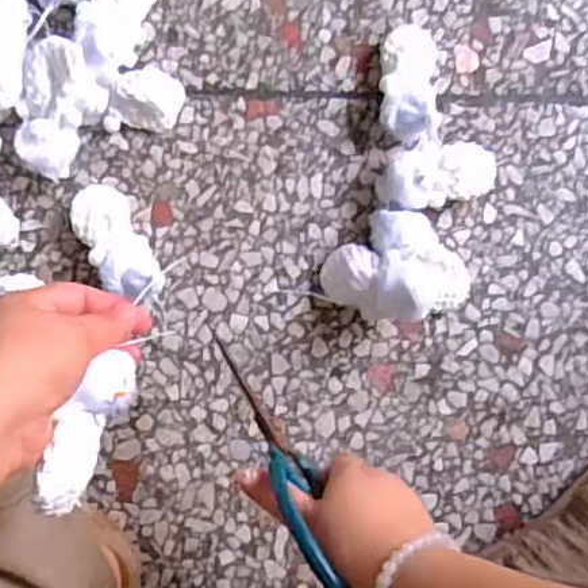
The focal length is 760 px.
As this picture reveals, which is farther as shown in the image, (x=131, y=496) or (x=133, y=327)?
(x=131, y=496)

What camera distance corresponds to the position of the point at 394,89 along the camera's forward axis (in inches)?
22.31

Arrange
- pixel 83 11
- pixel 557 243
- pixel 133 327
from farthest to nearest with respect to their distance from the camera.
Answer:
pixel 557 243
pixel 83 11
pixel 133 327

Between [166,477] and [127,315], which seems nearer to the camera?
[127,315]

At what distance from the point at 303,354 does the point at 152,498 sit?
0.15m

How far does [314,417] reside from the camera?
57.2 cm

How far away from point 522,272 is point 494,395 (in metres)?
0.10

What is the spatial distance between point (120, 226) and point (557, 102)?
13.92 inches

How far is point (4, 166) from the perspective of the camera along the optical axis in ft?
1.84

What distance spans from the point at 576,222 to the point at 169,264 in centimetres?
31.9

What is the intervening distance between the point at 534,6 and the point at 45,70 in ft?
1.24

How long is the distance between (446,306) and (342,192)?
0.385 feet

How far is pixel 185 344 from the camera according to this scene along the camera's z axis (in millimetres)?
565

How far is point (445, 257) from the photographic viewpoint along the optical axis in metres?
0.57

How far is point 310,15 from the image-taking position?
0.59 meters

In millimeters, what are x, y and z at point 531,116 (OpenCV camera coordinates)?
(187, -139, 608)

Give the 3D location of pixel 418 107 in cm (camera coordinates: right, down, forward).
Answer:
(9.0, -13.5, 56.1)

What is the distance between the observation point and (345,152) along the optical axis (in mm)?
588

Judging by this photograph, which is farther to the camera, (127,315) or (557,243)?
(557,243)

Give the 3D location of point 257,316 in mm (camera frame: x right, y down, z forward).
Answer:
(-28, 17, 573)

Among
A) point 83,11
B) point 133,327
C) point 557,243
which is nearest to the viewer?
point 133,327

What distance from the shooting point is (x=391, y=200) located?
57.1cm

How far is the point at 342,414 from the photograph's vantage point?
1.883 feet
